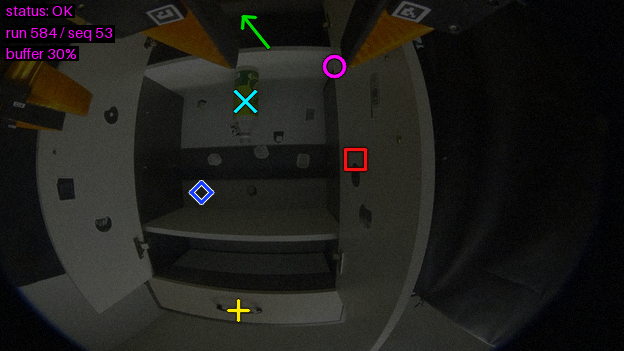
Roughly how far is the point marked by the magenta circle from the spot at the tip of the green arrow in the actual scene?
The straight-line distance between the point marked by the magenta circle and the spot at the tip of the green arrow is 0.332m.
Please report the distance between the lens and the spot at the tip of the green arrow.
The depth of the spot at the tip of the green arrow is 0.399m.
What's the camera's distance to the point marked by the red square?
Along the camera's viewing axis, the point marked by the red square is 0.311m out.
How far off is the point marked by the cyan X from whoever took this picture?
The camera sees the point marked by the cyan X at a depth of 0.432m.
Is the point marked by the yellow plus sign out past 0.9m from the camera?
No
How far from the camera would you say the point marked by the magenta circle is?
The estimated depth of the point marked by the magenta circle from the camera is 0.368m.
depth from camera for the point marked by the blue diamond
The camera depth at the point marked by the blue diamond is 0.639m.
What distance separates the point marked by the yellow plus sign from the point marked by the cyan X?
A string stretched from the point marked by the yellow plus sign to the point marked by the cyan X would measure 0.587m.
